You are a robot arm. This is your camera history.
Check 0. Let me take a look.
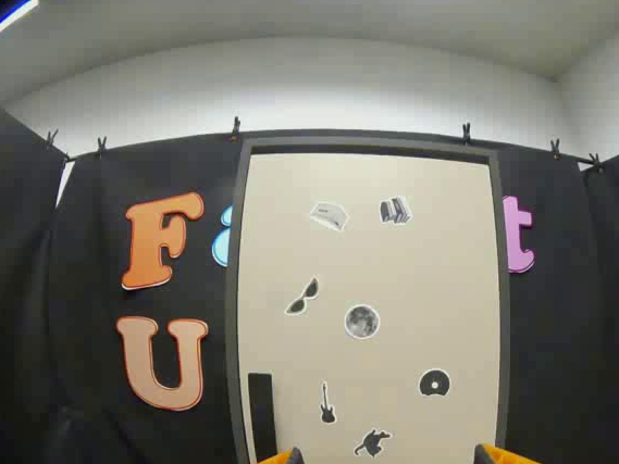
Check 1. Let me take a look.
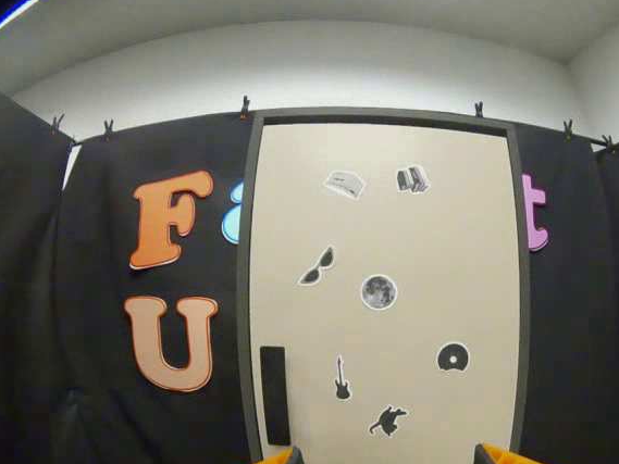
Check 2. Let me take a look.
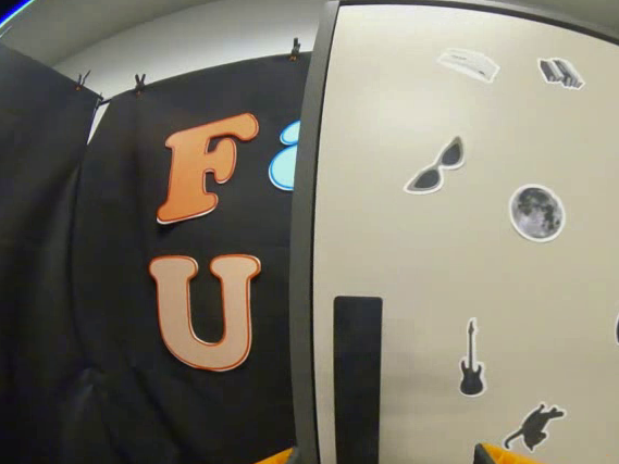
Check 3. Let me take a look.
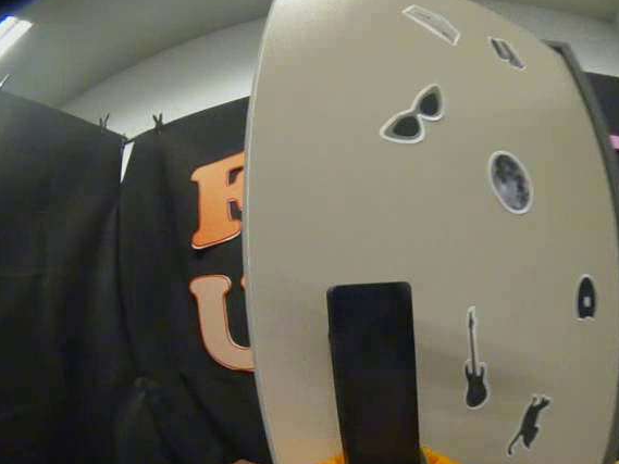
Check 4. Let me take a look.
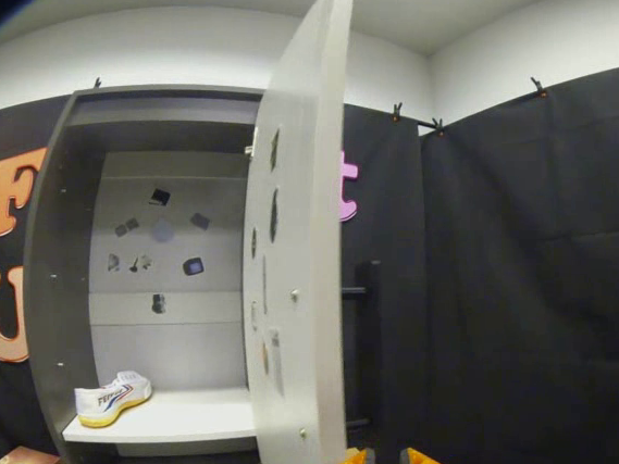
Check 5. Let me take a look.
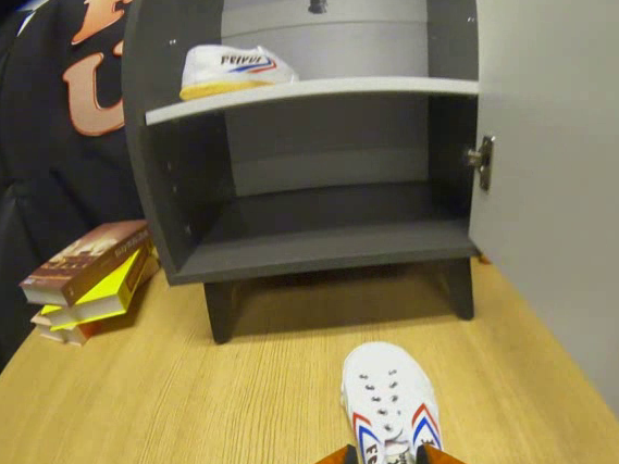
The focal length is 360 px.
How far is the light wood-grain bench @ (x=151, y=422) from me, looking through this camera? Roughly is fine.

12 inches, roughly.

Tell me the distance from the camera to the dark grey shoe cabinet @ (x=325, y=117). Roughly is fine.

Somewhere near 22 inches.

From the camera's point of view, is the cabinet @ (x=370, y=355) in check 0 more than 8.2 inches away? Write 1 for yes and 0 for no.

1

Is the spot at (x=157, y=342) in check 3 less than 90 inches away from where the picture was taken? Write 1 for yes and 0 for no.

1

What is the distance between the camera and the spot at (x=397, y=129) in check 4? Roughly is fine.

I'd say 49 inches.

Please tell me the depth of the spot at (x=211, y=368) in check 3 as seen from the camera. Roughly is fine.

It's about 35 inches away.

